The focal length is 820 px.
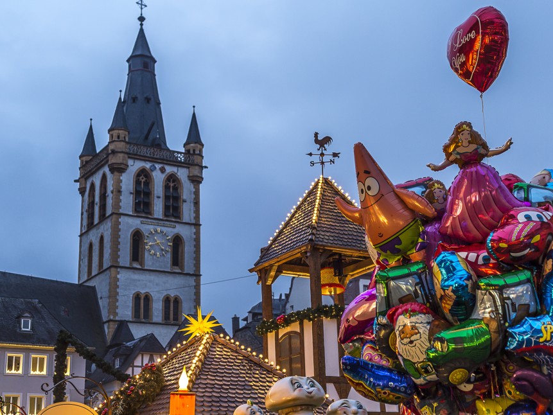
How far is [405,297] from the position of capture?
260 inches

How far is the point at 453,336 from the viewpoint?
605 cm

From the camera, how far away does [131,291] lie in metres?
66.6

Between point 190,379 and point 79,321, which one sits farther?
point 79,321

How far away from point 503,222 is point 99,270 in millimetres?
64740

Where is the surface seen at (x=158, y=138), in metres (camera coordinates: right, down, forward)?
(-10.46, -6.11, 72.69)

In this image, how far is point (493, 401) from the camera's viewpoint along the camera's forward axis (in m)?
6.43

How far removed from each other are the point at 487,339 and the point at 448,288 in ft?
1.56

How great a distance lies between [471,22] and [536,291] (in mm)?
2677

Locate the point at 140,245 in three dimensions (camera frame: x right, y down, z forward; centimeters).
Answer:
(-1135, 320, 6876)

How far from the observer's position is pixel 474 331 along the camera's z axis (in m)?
6.04

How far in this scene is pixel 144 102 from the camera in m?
74.6

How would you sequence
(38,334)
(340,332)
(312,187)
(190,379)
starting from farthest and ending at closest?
(38,334)
(312,187)
(190,379)
(340,332)

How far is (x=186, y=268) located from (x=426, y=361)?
64501mm

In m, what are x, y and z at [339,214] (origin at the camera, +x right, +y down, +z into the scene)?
(1.09, 0.12, 14.22)

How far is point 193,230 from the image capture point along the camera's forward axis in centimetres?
7170

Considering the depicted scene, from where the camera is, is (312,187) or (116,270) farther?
(116,270)

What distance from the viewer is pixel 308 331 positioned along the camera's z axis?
45.1 feet

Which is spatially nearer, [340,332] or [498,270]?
[498,270]

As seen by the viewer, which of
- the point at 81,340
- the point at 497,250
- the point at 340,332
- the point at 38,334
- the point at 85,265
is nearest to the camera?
the point at 497,250

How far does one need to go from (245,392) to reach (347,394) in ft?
9.17

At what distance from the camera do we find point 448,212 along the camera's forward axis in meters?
6.95

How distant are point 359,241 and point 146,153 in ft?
192
